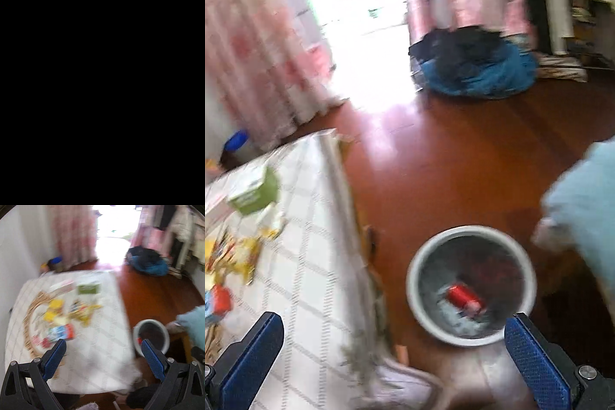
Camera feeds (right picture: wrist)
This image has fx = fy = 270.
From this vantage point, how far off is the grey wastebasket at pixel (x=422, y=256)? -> 52.2 cm
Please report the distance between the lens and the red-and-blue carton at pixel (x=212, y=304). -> 31.7 cm
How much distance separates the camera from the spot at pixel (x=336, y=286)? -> 34.8 cm
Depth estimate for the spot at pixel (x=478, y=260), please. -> 59.7 cm
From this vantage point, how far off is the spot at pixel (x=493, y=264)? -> 57.7 cm
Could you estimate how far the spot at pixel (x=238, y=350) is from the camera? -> 6.8 cm
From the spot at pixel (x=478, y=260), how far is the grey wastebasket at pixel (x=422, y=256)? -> 15.8 cm
